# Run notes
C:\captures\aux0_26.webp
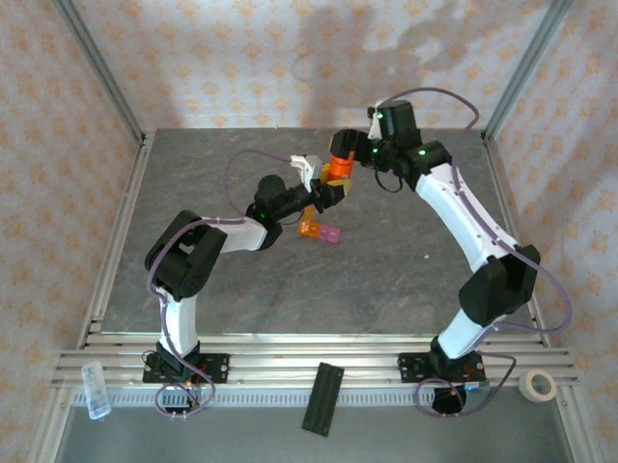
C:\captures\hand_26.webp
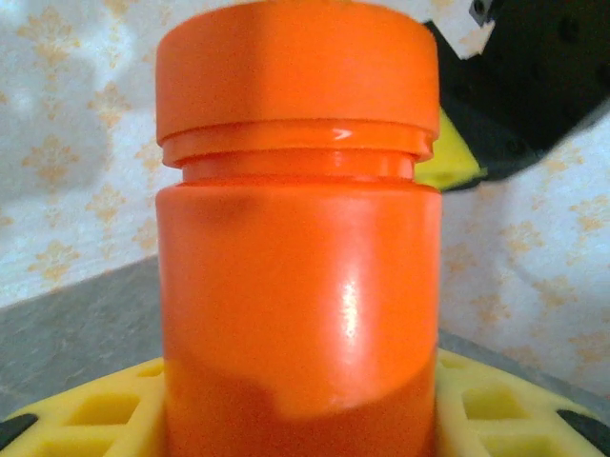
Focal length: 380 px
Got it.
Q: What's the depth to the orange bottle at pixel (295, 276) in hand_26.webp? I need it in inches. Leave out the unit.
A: 2.0
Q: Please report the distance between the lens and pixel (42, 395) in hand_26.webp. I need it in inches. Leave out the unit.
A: 12.6
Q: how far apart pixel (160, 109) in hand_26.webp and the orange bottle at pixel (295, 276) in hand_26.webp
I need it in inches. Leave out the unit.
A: 1.4
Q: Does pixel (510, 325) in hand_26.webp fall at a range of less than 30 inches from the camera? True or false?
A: True
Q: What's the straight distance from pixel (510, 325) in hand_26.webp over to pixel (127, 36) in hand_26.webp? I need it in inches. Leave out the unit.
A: 26.3
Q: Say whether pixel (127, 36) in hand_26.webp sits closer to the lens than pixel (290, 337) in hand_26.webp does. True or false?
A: False
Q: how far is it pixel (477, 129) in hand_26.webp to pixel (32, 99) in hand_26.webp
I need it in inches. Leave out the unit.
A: 16.6
